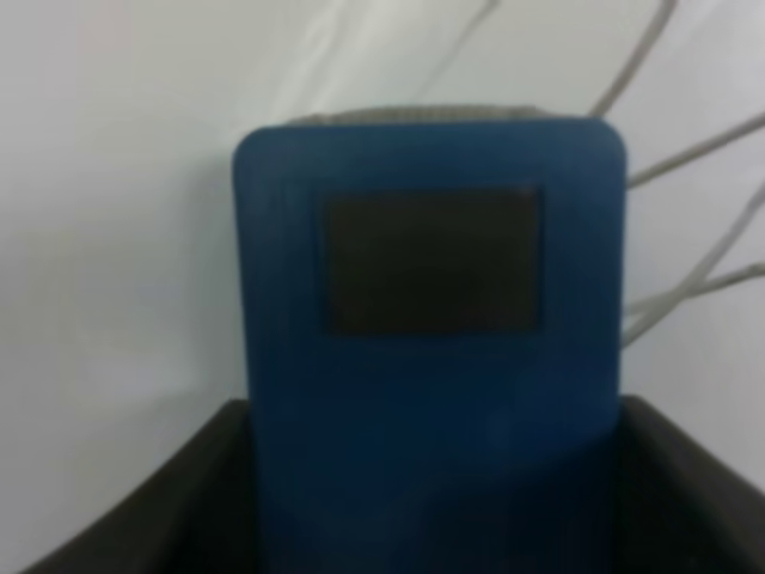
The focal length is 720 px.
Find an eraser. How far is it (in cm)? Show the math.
Location: (430, 300)
Edges: (248, 346), (618, 346)
Apparent span = 618 - 248 = 370 px
True span: about 4.8 cm
Distance = focal length * true span / apparent span = 720 * 4.8 / 370 = 9.3 cm
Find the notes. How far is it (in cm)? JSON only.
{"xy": [699, 229], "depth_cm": 11.6}
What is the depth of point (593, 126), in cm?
8.9
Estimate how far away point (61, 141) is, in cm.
11.3
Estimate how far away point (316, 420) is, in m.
0.10
